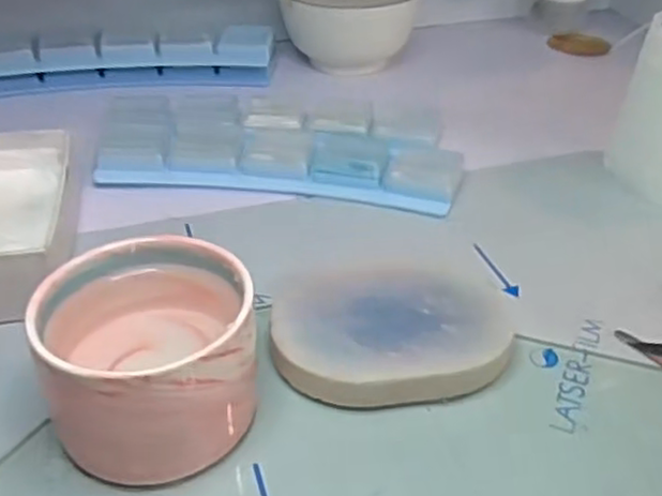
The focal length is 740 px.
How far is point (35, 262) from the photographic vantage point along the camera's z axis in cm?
34.6

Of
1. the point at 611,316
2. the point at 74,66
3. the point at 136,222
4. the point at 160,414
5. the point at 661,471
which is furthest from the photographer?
the point at 74,66

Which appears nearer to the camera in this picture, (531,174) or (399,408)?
(399,408)

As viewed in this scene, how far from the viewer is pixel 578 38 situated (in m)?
0.685

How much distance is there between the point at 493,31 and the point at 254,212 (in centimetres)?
38.8

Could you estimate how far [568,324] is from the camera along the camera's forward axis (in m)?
0.359

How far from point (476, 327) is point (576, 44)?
44.4 centimetres

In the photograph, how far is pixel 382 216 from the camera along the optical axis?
0.435 metres

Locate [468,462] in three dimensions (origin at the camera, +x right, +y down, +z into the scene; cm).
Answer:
(5.4, 8.4, 29.2)

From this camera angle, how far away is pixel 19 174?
0.447 metres

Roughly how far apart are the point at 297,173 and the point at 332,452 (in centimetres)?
21.1

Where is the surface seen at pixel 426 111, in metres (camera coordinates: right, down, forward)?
(0.070, -0.100, 0.538)

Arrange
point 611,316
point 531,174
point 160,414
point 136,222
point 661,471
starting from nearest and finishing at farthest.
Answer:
point 160,414, point 661,471, point 611,316, point 136,222, point 531,174

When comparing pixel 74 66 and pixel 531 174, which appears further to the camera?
pixel 74 66

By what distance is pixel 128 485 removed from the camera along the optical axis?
0.285 meters

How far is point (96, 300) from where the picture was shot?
308 millimetres

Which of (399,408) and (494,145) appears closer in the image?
(399,408)

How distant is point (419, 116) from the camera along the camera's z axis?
1.743 ft

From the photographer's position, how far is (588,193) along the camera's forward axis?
46.7 cm

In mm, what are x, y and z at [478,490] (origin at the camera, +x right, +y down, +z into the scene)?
(56, 91, 281)

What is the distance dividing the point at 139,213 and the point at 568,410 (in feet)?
0.870

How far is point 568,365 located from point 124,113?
35.2 cm

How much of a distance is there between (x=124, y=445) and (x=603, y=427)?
18.9 cm
